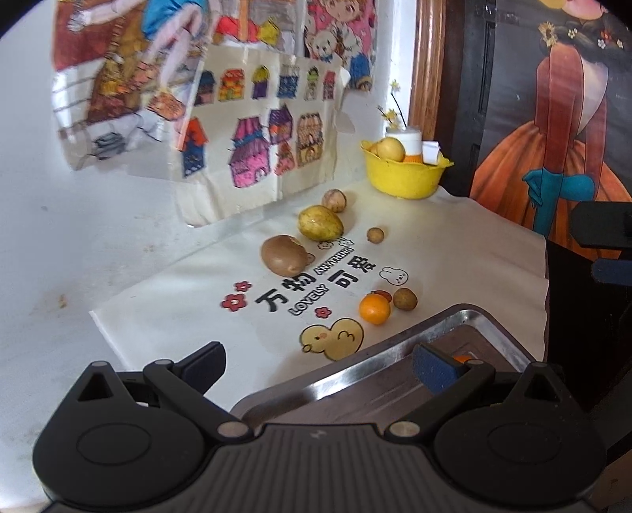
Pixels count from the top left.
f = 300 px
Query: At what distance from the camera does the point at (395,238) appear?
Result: approx. 48.7 centimetres
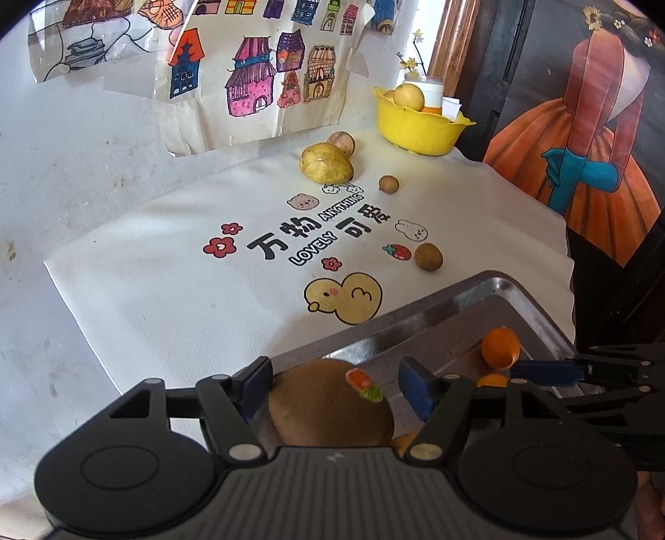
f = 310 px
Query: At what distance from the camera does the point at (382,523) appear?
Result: approx. 4.1 centimetres
